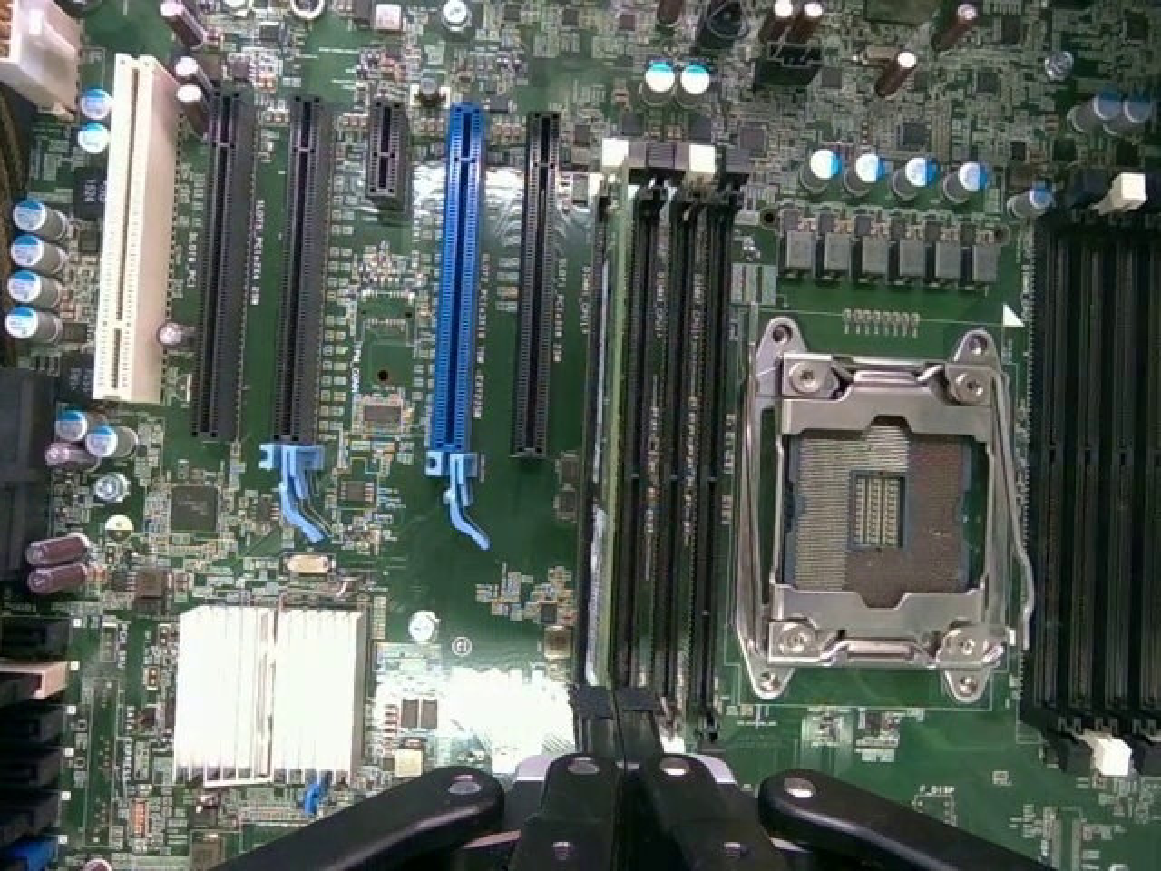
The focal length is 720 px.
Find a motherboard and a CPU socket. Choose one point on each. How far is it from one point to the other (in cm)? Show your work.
Motherboard: at (361, 601), depth: about 19.0 cm
CPU socket: at (884, 498), depth: about 19.6 cm
Difference across the image: about 14.4 cm
Depth difference = 19.6 - 19.0 = 0.6 cm
Total distance = sqrt(difference across the image^2 + depth difference^2) = sqrt(14.4^2 + 0.6^2) = 14.4 cm
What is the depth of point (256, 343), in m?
0.190
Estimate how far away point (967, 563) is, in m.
0.197
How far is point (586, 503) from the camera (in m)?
0.193
